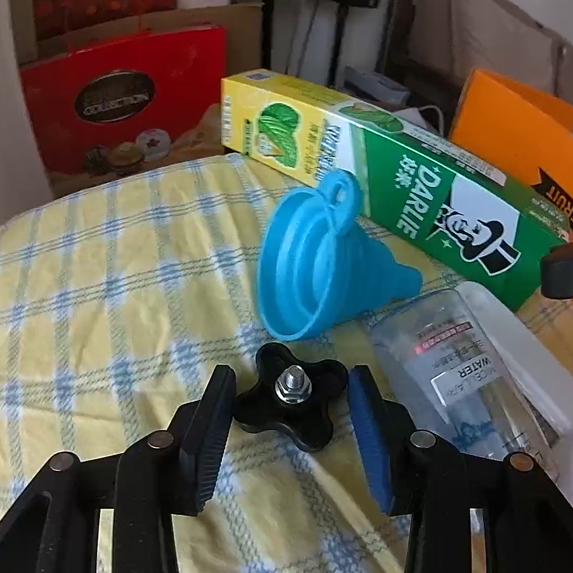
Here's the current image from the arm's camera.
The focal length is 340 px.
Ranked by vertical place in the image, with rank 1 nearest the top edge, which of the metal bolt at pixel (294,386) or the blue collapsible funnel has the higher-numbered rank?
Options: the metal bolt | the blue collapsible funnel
the metal bolt
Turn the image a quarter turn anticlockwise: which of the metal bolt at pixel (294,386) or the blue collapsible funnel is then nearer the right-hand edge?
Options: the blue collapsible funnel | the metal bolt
the metal bolt
